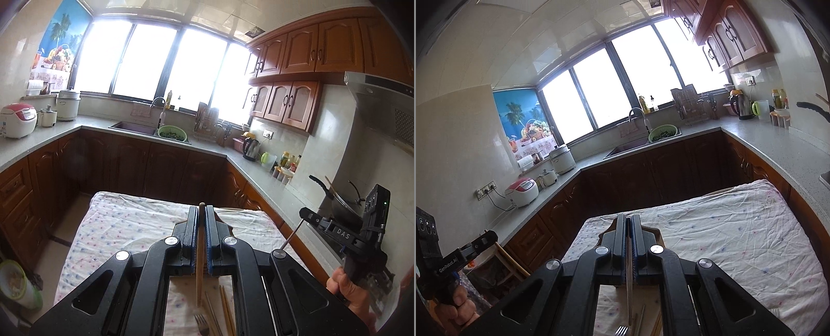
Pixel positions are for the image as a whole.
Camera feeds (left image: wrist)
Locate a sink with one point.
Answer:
[134,128]

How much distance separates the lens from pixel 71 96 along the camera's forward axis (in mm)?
1024

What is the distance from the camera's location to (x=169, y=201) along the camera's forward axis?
5.251ft

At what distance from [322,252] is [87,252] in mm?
830

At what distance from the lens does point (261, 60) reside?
4.461ft

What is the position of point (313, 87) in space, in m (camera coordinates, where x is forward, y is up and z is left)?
(0.847, 0.609, -0.852)

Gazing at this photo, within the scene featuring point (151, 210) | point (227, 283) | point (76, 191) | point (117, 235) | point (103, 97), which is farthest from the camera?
point (103, 97)

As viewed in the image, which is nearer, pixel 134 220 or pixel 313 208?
pixel 134 220

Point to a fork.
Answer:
(201,327)

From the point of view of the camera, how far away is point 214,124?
176.6 centimetres

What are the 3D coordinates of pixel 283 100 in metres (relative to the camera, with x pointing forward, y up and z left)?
(1.195, 0.621, -0.754)

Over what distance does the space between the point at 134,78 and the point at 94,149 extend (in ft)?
3.605

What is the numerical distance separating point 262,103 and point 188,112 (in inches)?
35.50

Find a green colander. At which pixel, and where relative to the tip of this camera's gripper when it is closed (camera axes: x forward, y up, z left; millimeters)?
(172, 132), offset (1523, 427, 283)

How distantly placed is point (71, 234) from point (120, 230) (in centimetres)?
101.8

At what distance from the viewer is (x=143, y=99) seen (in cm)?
180.7

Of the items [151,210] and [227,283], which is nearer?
[227,283]

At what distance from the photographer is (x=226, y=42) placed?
168.4 centimetres

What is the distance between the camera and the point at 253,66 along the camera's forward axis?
1518 mm

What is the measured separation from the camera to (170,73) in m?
1.764

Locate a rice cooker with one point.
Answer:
(18,120)

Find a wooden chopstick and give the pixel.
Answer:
(200,258)
